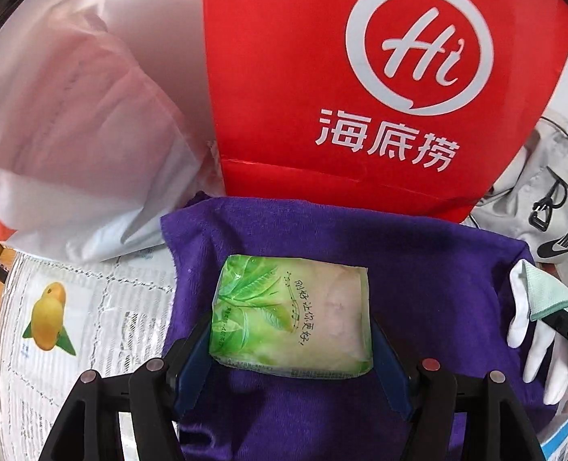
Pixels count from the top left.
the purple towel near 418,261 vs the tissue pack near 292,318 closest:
The tissue pack
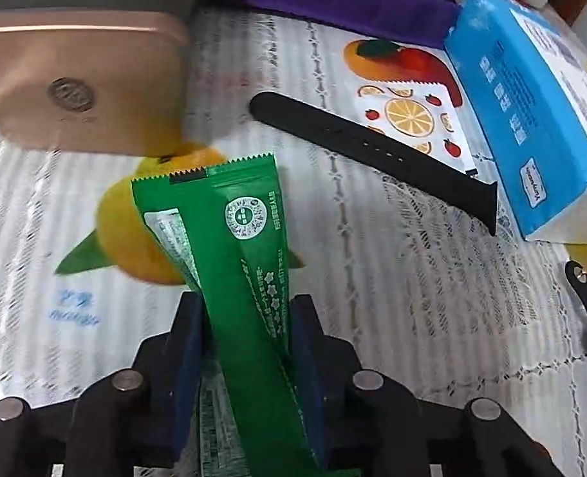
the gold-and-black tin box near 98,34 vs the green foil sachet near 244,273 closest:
The gold-and-black tin box
